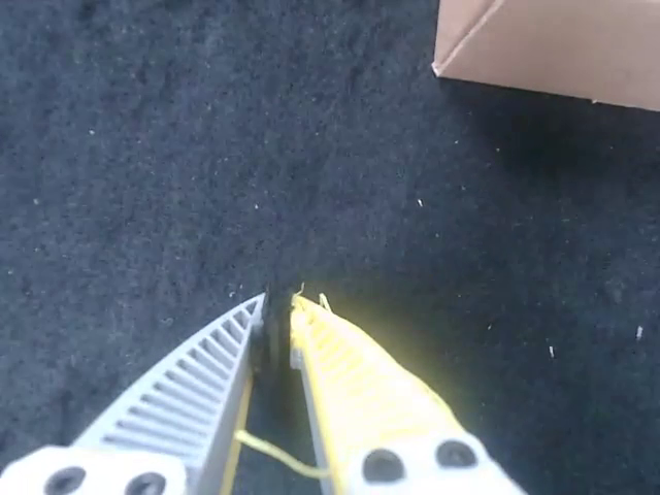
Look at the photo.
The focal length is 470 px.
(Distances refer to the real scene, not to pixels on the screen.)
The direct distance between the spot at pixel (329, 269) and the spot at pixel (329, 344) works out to 3.3 centimetres.
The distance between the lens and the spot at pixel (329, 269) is 13.2 centimetres.
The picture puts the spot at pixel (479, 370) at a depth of 13.4 centimetres.
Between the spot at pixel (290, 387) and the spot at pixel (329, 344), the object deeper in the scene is the spot at pixel (290, 387).
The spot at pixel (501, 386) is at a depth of 13.4 centimetres.
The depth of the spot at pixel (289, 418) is 13.4 centimetres.
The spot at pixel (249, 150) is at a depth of 13.3 centimetres.
